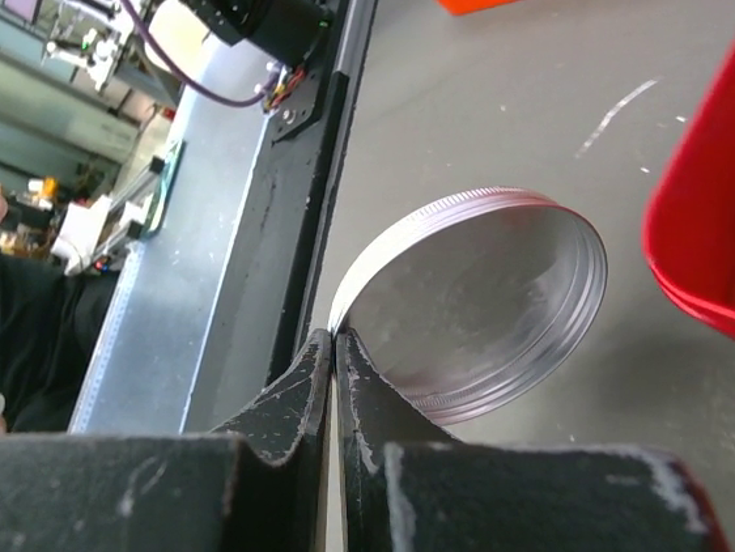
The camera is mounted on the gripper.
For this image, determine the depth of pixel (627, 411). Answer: 169 mm.
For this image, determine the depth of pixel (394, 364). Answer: 149 mm.
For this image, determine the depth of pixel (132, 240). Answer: 806 mm.
